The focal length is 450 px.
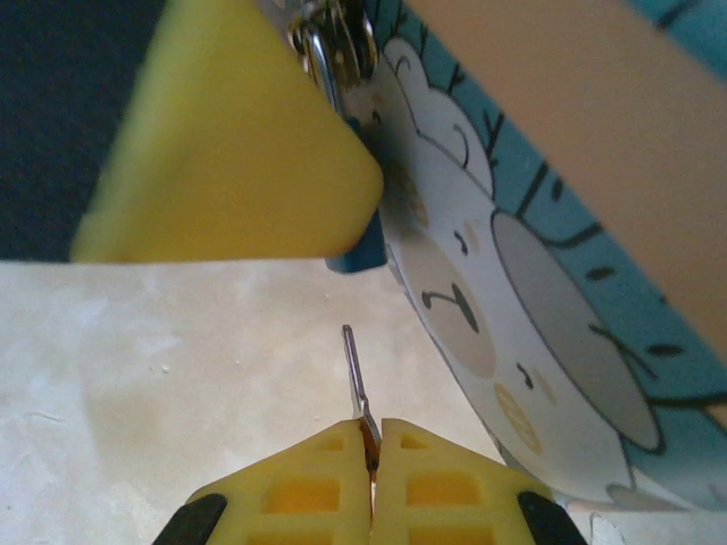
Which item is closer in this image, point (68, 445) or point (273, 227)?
point (273, 227)

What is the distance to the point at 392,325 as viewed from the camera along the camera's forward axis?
127 millimetres

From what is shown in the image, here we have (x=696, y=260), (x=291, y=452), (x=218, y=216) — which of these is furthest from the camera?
(x=291, y=452)

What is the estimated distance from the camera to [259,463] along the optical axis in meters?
0.073

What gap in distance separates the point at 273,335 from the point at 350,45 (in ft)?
0.280

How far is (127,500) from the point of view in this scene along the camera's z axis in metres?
0.121

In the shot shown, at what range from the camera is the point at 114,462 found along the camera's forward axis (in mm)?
125

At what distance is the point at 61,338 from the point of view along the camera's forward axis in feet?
0.469

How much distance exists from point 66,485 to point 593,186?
0.151 m

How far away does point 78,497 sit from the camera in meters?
0.123

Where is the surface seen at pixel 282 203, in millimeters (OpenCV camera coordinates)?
(-11, -10, 61)

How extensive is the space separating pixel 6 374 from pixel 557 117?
0.172 m

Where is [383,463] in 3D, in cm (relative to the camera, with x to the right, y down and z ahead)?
(0.3, 3.0, 7.2)

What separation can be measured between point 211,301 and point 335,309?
40 millimetres

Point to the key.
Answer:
(356, 369)

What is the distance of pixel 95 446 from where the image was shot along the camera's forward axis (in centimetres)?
12.8

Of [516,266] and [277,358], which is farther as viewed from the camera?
[277,358]

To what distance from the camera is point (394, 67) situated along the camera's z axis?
65 millimetres
